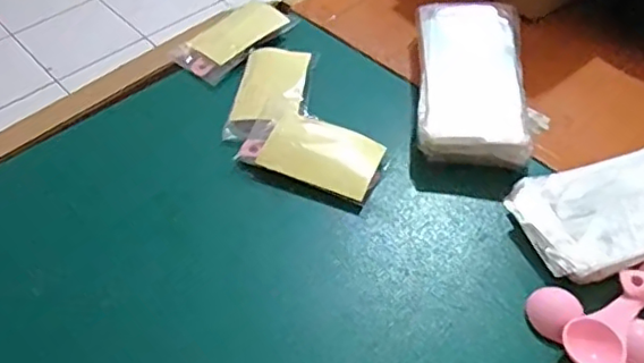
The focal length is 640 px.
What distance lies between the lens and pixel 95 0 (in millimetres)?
2062

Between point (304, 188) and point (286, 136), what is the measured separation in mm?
44

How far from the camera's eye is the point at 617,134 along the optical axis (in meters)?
0.555

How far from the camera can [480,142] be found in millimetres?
500

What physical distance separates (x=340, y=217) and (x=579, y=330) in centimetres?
18.0

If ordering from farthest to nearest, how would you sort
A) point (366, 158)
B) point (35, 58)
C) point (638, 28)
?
point (35, 58) → point (638, 28) → point (366, 158)

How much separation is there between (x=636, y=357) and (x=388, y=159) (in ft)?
0.724

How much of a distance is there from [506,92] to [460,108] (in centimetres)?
4.3

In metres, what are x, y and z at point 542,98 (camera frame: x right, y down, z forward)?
(0.198, -0.077, 0.582)

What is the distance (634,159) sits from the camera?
50.2cm

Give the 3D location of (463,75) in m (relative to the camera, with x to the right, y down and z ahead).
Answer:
(0.118, -0.091, 0.540)

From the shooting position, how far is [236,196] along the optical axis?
519 mm

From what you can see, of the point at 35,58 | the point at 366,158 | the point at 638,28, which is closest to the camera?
the point at 366,158

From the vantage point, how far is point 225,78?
1.946ft

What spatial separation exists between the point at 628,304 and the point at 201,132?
1.149 ft

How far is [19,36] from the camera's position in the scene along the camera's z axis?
1946 millimetres

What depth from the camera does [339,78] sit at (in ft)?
1.937

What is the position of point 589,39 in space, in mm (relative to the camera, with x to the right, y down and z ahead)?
(261, -142, 631)

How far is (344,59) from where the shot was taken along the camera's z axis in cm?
61.3

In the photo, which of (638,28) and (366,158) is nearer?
(366,158)

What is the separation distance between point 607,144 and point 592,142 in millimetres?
12

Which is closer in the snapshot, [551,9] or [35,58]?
[551,9]
